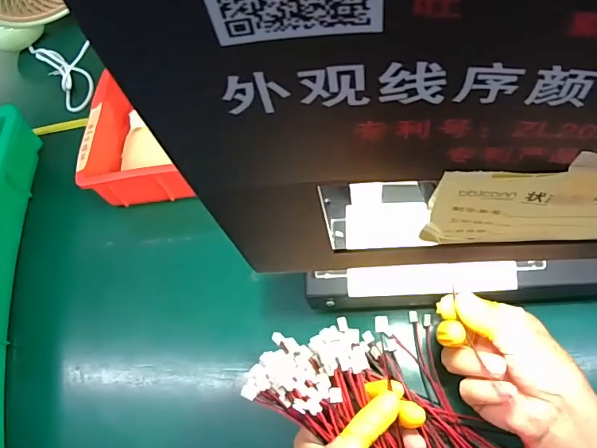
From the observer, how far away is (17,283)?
0.432 m

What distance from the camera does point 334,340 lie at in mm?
291

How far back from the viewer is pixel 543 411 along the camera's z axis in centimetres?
25.4

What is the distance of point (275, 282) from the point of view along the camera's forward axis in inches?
15.46

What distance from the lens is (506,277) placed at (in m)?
0.301

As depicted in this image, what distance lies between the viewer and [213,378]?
1.201 ft

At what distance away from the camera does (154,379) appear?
37.2cm

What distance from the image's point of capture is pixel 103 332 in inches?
15.72

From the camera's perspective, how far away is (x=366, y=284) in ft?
1.039
